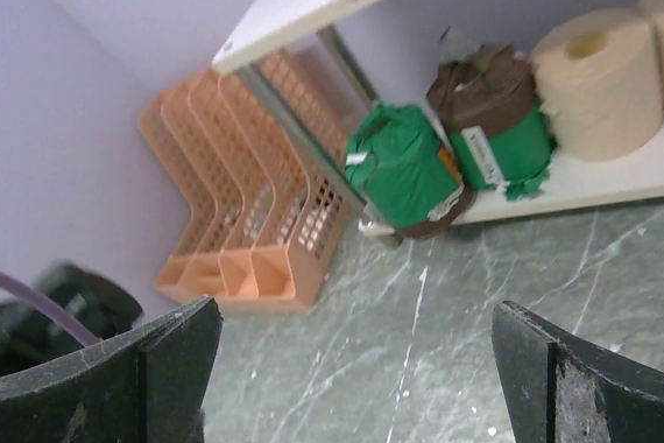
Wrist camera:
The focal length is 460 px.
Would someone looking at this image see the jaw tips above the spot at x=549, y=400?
yes
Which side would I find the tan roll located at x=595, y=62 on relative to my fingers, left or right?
right
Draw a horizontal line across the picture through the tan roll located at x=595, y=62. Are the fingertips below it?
yes
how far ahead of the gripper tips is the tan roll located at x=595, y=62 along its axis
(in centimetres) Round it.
33 centimetres
